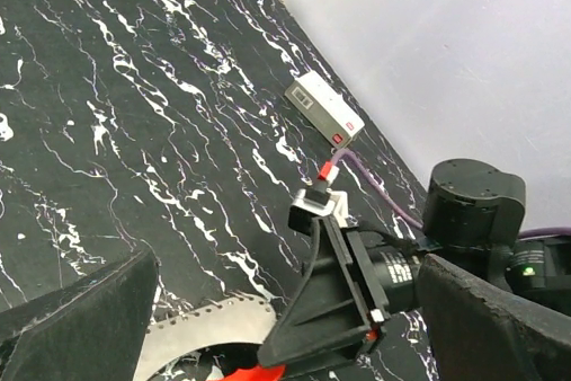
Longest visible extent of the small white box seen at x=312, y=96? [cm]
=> 11.5
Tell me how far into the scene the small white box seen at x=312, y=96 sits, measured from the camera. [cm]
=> 61.0
